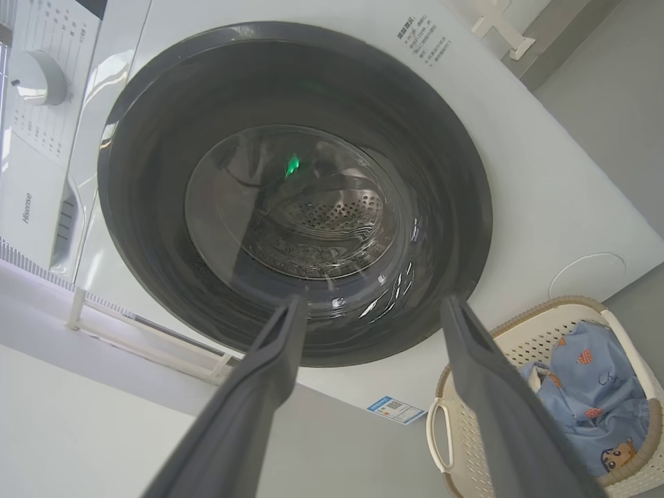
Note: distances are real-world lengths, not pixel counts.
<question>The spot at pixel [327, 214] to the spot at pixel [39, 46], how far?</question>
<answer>roughly 36.3cm</answer>
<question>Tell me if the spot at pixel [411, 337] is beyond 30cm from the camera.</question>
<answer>yes</answer>
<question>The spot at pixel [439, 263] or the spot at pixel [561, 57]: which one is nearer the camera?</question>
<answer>the spot at pixel [439, 263]</answer>
